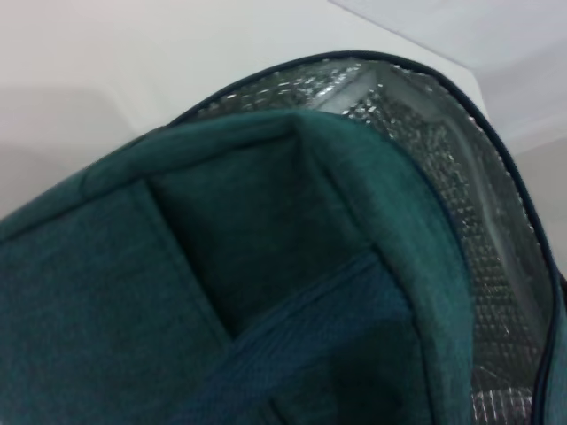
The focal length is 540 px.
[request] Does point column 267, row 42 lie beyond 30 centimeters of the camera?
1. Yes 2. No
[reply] 1
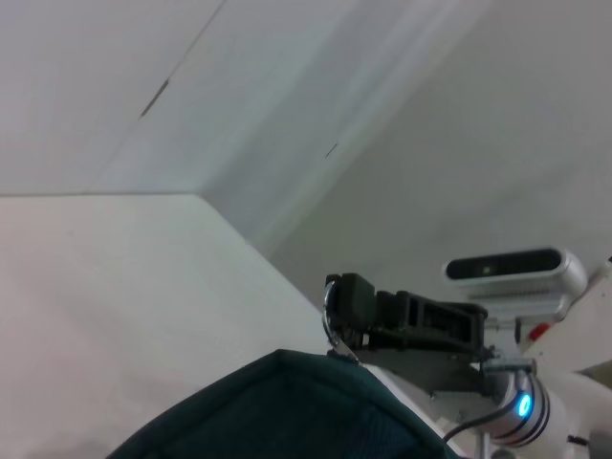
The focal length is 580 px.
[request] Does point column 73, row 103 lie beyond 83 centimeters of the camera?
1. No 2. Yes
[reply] 1
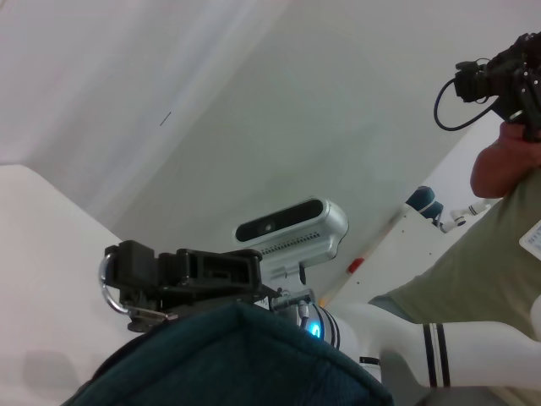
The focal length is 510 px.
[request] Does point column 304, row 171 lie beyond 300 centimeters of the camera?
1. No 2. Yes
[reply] 1
